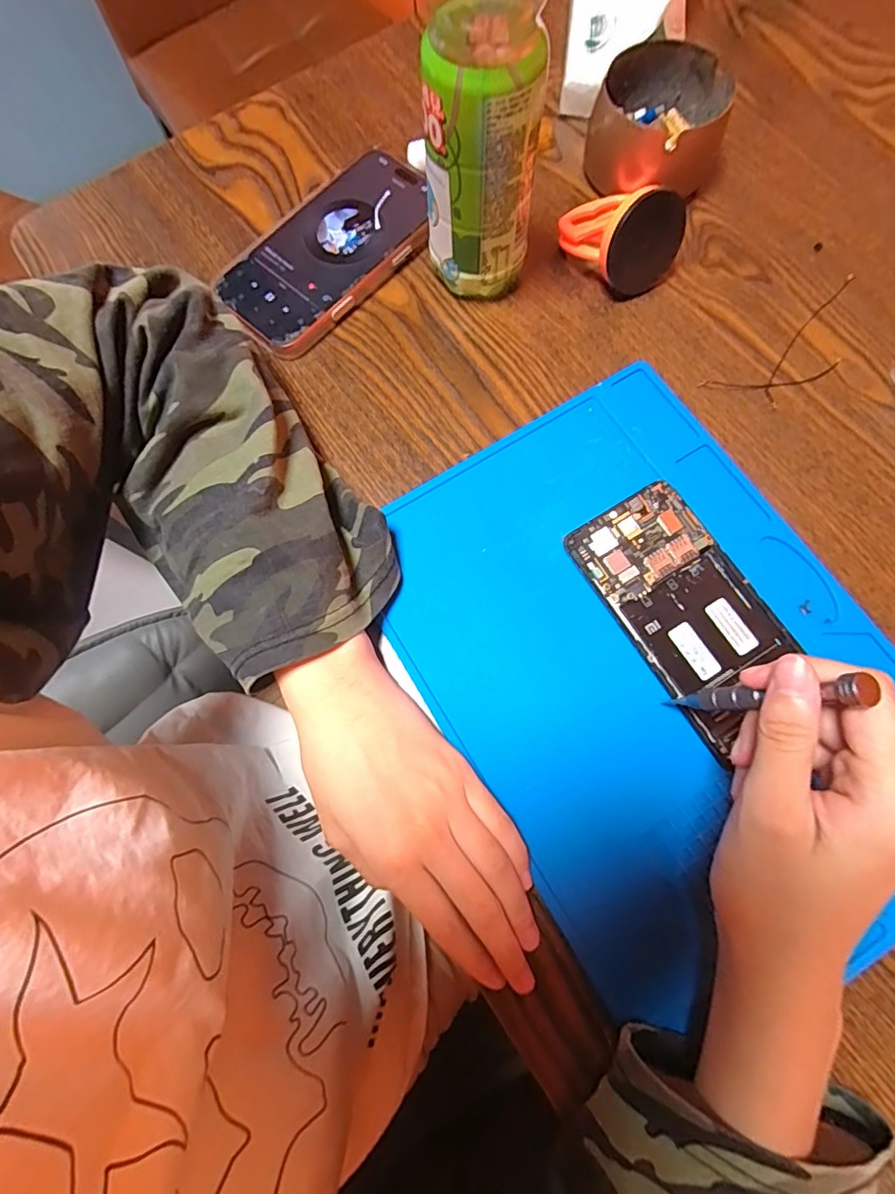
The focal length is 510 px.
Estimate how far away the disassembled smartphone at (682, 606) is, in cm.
28.1
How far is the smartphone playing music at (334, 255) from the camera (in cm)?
35.2
